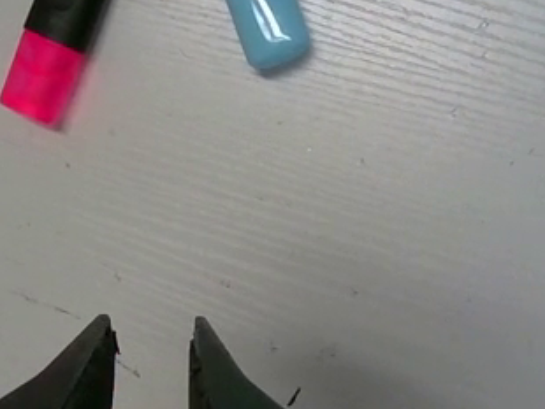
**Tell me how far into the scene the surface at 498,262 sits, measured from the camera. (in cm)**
That's 26.0 cm.

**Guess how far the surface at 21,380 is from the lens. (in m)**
That's 0.295 m.

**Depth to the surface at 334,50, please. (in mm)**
The depth is 263 mm.

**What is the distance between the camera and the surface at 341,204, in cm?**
26.7 cm from the camera.

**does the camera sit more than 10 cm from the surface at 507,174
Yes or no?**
Yes

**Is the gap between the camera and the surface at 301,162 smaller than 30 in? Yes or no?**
Yes

